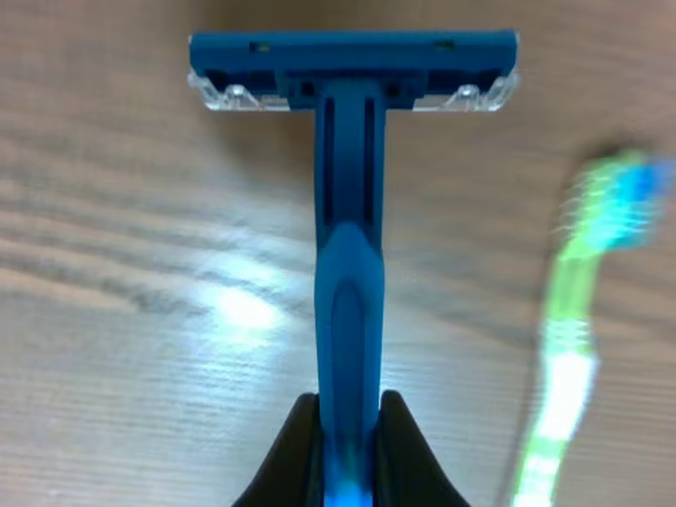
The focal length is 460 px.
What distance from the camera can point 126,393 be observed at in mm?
170

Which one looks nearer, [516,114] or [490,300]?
[516,114]

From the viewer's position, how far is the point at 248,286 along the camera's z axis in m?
0.158

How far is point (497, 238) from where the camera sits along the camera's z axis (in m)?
0.158

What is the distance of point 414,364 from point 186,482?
10.6 cm

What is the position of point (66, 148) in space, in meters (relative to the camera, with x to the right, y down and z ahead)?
(-0.083, -0.032, 0.138)

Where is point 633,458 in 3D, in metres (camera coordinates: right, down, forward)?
(0.129, 0.090, 0.199)

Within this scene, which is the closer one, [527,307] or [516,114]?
[516,114]

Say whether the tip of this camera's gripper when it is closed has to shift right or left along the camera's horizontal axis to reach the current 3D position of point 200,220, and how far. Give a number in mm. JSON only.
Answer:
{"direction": "left", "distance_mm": 44}

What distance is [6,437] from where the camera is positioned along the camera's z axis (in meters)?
0.173

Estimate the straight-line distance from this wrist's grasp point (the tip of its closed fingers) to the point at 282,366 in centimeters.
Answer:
7.8

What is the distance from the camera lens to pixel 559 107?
144 mm

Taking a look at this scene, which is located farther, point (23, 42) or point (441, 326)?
point (441, 326)

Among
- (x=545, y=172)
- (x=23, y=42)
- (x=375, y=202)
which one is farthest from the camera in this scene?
(x=545, y=172)

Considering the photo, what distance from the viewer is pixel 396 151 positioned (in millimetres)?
145

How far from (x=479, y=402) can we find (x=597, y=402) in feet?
0.165

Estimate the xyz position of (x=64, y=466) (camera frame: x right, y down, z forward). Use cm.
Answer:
(-10.9, 8.5, 18.0)

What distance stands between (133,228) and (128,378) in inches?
2.30

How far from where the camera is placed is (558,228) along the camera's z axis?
0.519ft

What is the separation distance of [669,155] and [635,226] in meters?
0.026

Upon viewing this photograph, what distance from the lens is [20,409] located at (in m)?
0.169

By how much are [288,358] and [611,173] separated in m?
0.126

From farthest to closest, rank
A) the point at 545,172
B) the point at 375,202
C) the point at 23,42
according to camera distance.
the point at 545,172 > the point at 23,42 > the point at 375,202

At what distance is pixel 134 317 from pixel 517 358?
14.2 cm

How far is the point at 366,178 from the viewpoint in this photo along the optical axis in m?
0.061

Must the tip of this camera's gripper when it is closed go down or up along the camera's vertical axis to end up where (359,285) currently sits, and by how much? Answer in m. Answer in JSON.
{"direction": "up", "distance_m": 0.030}

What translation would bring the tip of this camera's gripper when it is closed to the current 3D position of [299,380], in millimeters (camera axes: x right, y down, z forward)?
(-13, 14, 77)
